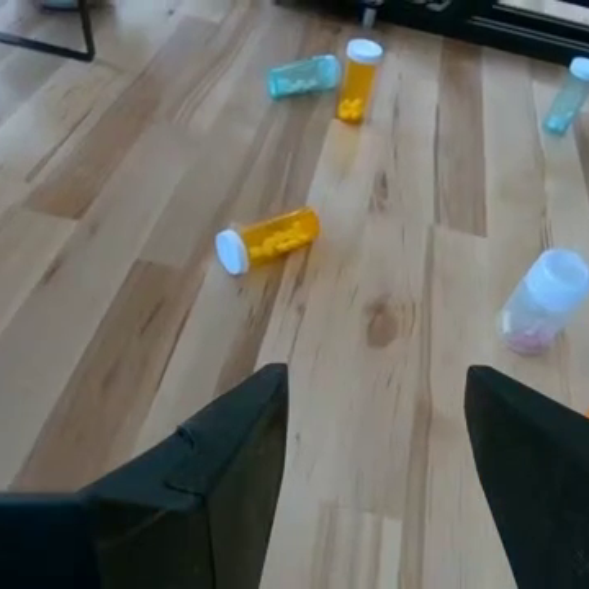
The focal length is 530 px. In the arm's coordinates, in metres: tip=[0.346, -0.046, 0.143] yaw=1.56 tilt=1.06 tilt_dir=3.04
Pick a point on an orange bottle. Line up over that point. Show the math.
Orange bottle: pixel (267, 241)
Going straight down, the gripper lands at: (306, 576)
Offset right in the image ≈ -0.034 m
Offset up in the image ≈ 0.182 m
Image right, in the arm's axes = (cos(yaw), sin(yaw)) = (cos(1.56), sin(1.56)) = (0.011, 1.000)
Image up, in the arm's axes = (-sin(yaw), cos(yaw)) = (-1.000, 0.011)
Move = offset right · image right + offset up · image up = -0.034 · (0.011, 1.000) + 0.182 · (-1.000, 0.011) = (-0.182, -0.032) m
New position = tip + move = (0.346, -0.046) + (-0.182, -0.032) = (0.164, -0.078) m
Length of the move = √((-0.182)² + (-0.032)²) = 0.185 m
Already lined up (within 0.02 m)? 0.185 ≥ 0.02, so no
